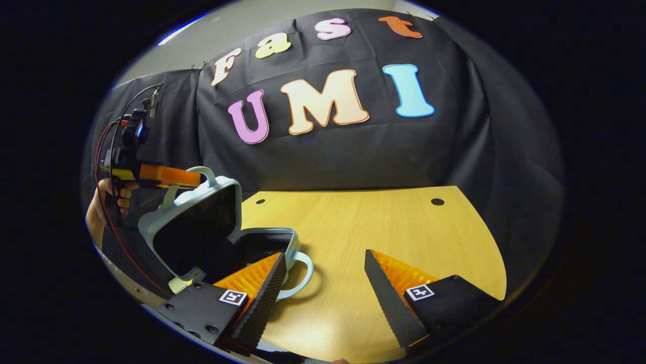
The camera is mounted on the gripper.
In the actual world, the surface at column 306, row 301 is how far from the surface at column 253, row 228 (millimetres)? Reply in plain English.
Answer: The distance from the surface at column 306, row 301 to the surface at column 253, row 228 is 300 millimetres.
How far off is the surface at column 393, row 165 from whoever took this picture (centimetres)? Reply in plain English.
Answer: The distance from the camera to the surface at column 393, row 165 is 66.3 centimetres.
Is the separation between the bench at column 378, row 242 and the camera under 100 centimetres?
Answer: yes
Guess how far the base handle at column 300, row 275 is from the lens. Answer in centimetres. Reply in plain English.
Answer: Measured from the camera, the base handle at column 300, row 275 is 35.1 centimetres away.
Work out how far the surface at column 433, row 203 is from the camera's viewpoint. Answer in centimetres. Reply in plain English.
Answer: Measured from the camera, the surface at column 433, row 203 is 52.7 centimetres away.
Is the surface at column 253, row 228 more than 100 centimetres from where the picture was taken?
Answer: no
